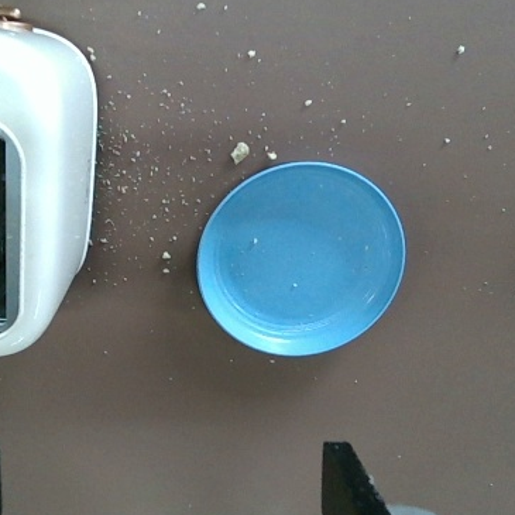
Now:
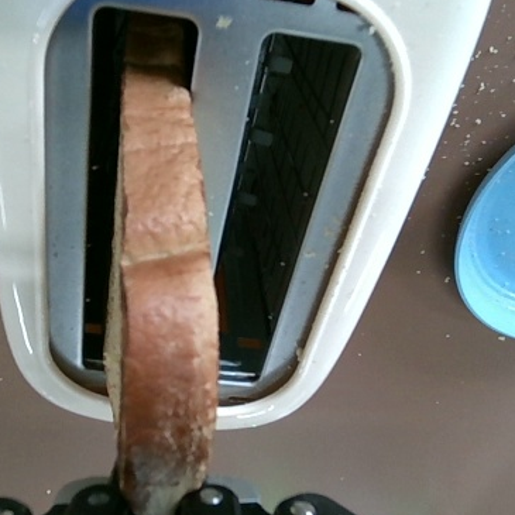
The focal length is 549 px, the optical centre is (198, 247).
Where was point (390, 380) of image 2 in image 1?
[202, 402]
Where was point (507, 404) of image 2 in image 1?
[301, 423]
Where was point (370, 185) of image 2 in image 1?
[22, 197]
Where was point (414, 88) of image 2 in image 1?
[26, 153]
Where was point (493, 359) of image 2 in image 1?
[274, 380]
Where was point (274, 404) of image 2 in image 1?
[13, 331]
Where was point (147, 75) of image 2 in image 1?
out of view
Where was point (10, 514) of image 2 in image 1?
on the gripper
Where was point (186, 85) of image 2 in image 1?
out of view
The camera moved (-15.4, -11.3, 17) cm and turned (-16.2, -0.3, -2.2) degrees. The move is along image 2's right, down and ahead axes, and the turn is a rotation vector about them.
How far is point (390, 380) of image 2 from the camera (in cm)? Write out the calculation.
Same point in image 1: (202, 402)
Lens distortion: small
Without the rotation = (202, 402) rotated by (16.2, 0.3, 2.2) degrees = (202, 243)
Disparity in x = 202 − 390 = -188 px
Pixels from centre = 202 − 198 = 4 px
Depth = (focal length × move right − pixels from centre × move ahead) ÷ disparity = (549 × (-15.4) − 4 × 17) ÷ (-188) = (-8454.6 − 68) ÷ (-188) = -8522.6 ÷ (-188) = 45.3 cm
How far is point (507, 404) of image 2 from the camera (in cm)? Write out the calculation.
Same point in image 1: (301, 423)
Lens distortion: small
Without the rotation = (301, 423) rotated by (16.2, 0.3, 2.2) degrees = (295, 266)
Disparity in x = 295 − 507 = -212 px
Pixels from centre = 295 − 198 = 97 px
Depth = (focal length × move right − pixels from centre × move ahead) ÷ disparity = (549 × (-15.4) − 97 × 17) ÷ (-212) = (-8454.6 − 1649) ÷ (-212) = -10103.6 ÷ (-212) = 47.7 cm
